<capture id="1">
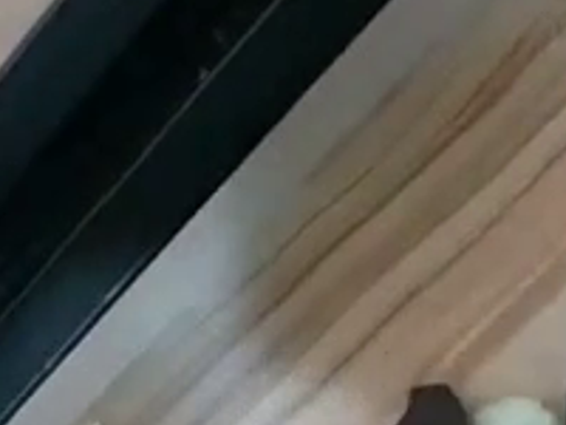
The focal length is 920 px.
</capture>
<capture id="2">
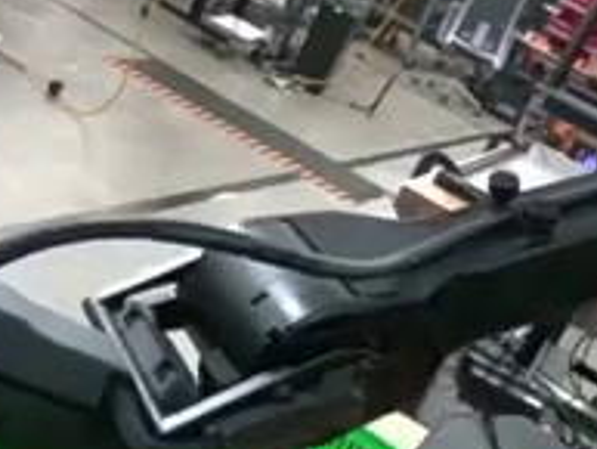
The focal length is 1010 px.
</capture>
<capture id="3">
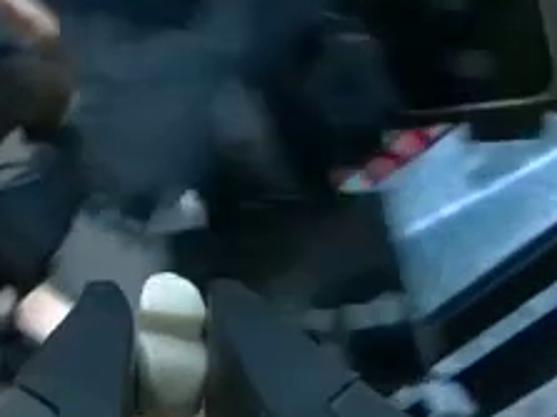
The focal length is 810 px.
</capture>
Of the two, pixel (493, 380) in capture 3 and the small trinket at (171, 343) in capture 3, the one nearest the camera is the small trinket at (171, 343) in capture 3.
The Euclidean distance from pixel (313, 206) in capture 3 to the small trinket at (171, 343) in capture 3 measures 12.4 cm.
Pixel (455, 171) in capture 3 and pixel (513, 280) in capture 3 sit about 235.3 cm from each other.
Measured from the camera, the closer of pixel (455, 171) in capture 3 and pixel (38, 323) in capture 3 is pixel (38, 323) in capture 3.
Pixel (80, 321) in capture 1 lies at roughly 9.4 cm from the camera.
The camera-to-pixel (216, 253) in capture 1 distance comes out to 9.0 cm.
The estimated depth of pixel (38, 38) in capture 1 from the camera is 8.5 cm.
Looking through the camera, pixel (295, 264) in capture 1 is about 8.9 cm away.
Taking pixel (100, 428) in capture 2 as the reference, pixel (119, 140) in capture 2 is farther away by 381.0 cm.
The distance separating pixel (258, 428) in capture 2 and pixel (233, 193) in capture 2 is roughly 380.1 cm.
